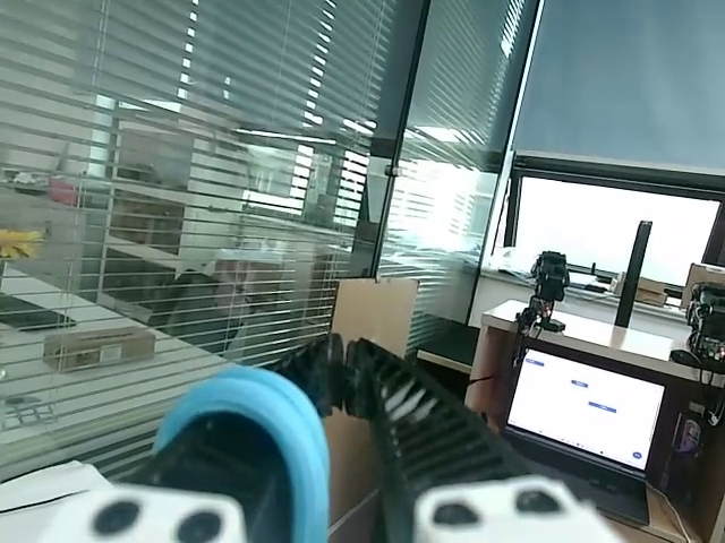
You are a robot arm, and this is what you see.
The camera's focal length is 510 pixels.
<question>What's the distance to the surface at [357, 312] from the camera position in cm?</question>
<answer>Approximately 119.9 cm</answer>
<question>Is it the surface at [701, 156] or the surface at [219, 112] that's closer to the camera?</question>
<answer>The surface at [219, 112]</answer>
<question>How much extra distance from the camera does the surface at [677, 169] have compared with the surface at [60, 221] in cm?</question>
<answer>Approximately 106.6 cm</answer>
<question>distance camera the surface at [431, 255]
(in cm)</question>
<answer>Approximately 151.2 cm</answer>
